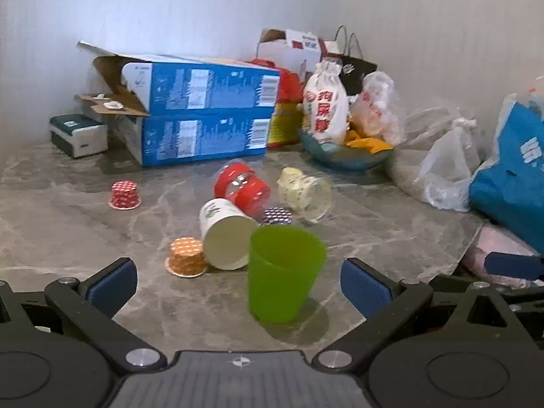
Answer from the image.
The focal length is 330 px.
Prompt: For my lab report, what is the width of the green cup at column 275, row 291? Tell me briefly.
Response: Close to 6.4cm.

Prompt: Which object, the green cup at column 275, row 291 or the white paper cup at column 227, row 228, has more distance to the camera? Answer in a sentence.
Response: That would be the white paper cup.

